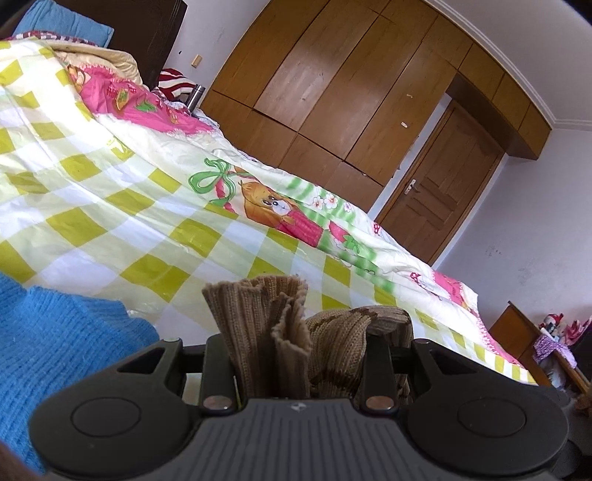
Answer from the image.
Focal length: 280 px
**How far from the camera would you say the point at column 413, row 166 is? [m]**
about 2.56 m

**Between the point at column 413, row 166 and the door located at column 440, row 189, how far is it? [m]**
about 0.41 m

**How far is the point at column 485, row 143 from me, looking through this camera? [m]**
about 2.39 m

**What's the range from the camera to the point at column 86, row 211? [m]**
about 0.25 m

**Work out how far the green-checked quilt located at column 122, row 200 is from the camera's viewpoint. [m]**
about 0.31 m

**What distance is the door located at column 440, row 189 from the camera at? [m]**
about 2.63 m

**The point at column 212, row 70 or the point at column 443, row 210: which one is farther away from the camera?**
the point at column 443, row 210

